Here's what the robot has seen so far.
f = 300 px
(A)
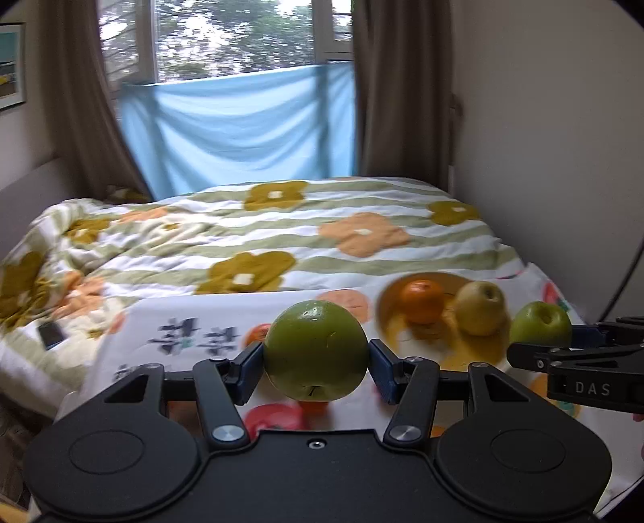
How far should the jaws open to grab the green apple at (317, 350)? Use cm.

4.8 centimeters

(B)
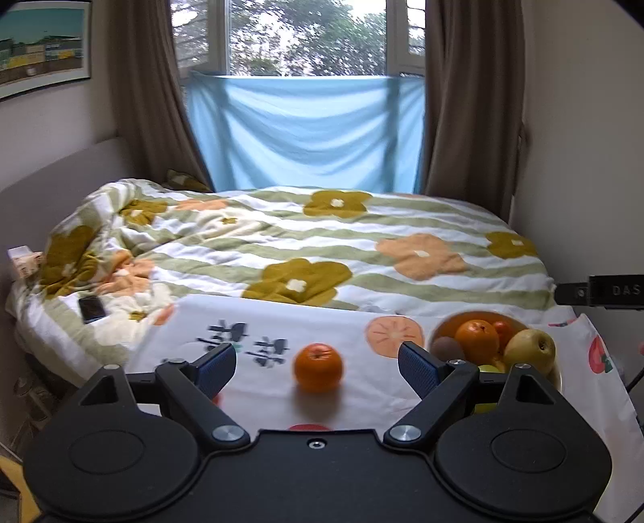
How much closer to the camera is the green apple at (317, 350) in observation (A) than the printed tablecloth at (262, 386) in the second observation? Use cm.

21.2 centimeters

